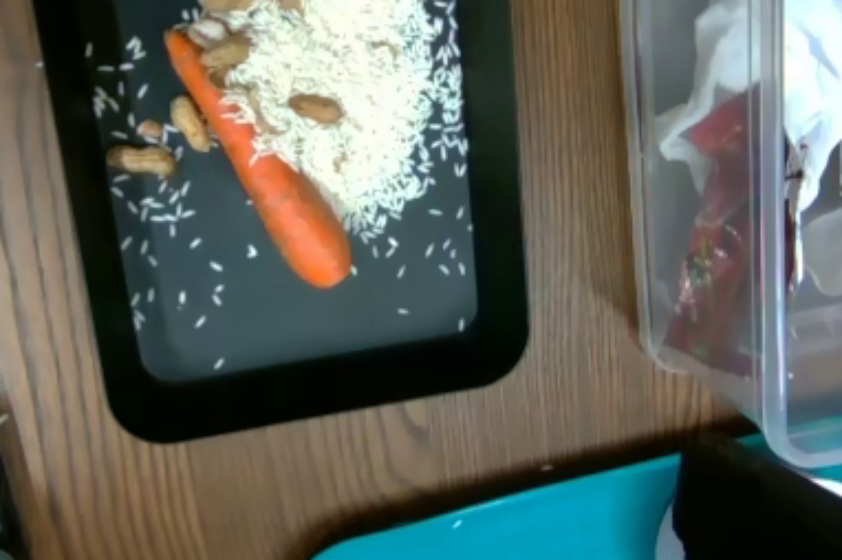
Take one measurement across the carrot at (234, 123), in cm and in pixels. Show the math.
Physical span ≈ 12.8 cm
Opposite edges: (173, 31), (339, 280)
Apparent span = √((339 - 173)² + (280 - 31)²) = 299 px
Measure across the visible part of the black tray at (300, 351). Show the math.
Physical span ≈ 20.5 cm
Opposite edges: (58, 126), (513, 97)
Apparent span = √((513 - 58)² + (126 - 97)²) = 456 px
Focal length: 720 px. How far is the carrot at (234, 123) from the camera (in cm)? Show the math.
Depth = focal length × physical span / apparent span = 720 × 12.8 / 299 = 30.8 cm
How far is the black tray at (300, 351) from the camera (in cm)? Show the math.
Depth = focal length × physical span / apparent span = 720 × 20.5 / 456 = 32.4 cm
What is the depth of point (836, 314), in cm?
38.5
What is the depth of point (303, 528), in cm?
36.5
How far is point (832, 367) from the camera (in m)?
0.389
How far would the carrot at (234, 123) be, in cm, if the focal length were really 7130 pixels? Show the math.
Depth = focal length × physical span / apparent span = 7130 × 12.8 / 299 = 305.2 cm
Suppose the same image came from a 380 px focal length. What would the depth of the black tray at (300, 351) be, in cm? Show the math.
Depth = focal length × physical span / apparent span = 380 × 20.5 / 456 = 17.1 cm
